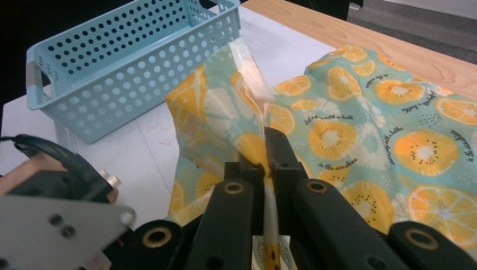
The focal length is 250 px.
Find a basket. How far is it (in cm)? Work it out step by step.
Pixel: (132, 75)
Endpoints: (29, 108), (237, 17)
Span in pixels = √((237 - 29)² + (108 - 17)²) = 227 px
Real span ≈ 28.0 cm
Distance = focal length × real span / span in pixels = 250 × 28.0 / 227 = 30.8 cm
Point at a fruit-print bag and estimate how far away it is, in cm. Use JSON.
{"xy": [378, 127], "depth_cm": 25.1}
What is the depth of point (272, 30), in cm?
43.4
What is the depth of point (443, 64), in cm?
32.4
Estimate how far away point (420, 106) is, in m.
0.248
